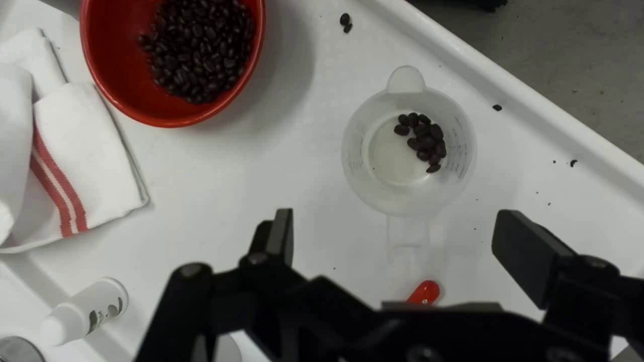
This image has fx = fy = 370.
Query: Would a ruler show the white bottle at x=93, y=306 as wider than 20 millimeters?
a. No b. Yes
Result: b
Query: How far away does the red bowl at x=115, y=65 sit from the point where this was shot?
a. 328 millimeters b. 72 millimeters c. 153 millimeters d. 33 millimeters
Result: a
